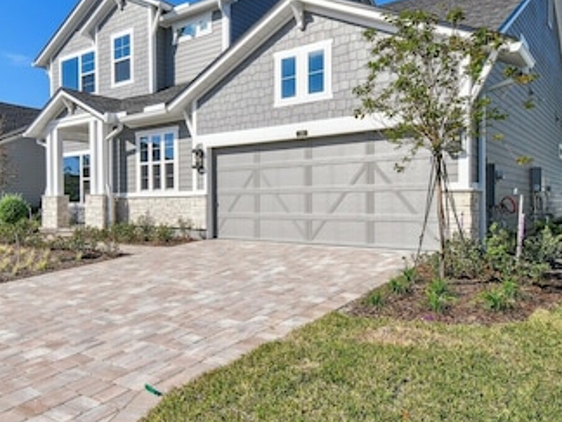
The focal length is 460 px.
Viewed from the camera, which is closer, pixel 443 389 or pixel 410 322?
pixel 443 389

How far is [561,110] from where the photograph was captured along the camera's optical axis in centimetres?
1931

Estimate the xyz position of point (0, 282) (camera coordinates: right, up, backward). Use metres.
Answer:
(-4.73, -1.20, -7.04)

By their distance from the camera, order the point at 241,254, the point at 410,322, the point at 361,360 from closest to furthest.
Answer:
the point at 361,360, the point at 410,322, the point at 241,254

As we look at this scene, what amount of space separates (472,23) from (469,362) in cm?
943

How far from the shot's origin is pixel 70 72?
18.1 m

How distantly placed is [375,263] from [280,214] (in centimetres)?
332

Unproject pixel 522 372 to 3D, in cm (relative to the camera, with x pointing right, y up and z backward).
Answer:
(185, -127, -405)

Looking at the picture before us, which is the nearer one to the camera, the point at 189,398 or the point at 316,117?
the point at 189,398

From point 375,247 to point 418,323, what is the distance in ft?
17.4

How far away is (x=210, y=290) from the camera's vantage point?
6.65m

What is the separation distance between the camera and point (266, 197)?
11903 mm

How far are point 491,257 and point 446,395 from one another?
4363mm

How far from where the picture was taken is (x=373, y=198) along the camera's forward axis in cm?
1054

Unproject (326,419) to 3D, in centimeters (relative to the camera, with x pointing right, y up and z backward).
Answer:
(26, -133, -304)

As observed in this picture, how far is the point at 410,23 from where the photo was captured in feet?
23.1

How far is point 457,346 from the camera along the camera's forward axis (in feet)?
15.2

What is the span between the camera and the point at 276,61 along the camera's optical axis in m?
11.4

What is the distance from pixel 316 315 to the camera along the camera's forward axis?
18.3 feet

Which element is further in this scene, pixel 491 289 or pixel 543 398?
pixel 491 289

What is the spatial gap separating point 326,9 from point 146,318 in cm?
826

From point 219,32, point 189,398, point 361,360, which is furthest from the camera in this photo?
point 219,32

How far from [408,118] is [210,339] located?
4251 millimetres
